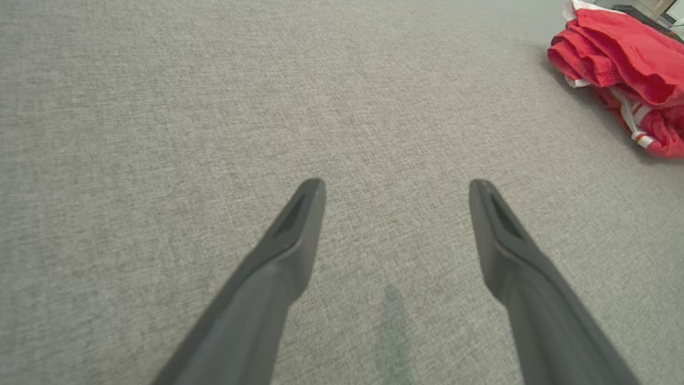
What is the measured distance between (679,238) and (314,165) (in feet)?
0.915

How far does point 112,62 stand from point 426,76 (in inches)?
7.15

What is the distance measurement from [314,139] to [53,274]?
108mm

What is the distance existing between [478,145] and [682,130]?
238 mm

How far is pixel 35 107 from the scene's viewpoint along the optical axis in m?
0.148

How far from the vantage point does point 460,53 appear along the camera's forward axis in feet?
0.950

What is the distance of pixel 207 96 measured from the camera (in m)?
0.176

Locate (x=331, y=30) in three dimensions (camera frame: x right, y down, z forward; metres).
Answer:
(-0.007, -0.114, 0.249)

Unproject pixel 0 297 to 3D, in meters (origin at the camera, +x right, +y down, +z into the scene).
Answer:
(-0.096, 0.029, 0.110)

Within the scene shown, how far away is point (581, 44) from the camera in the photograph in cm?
30.2

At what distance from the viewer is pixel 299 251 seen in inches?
3.29

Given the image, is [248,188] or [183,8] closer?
[248,188]

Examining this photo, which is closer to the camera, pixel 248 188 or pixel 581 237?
pixel 248 188

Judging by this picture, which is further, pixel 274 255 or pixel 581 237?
pixel 581 237

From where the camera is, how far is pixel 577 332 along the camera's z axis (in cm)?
5.9

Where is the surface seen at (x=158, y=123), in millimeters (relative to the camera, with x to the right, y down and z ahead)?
(-76, -29, 159)

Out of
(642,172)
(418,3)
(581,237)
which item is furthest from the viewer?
(418,3)

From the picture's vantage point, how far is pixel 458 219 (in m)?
0.175

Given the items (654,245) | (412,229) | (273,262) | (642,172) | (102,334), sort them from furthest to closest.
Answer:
(642,172)
(654,245)
(412,229)
(102,334)
(273,262)

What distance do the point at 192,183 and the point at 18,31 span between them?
0.374 feet

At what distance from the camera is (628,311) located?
7.09 inches

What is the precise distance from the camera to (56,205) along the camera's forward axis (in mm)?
129

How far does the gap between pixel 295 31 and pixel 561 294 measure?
221mm
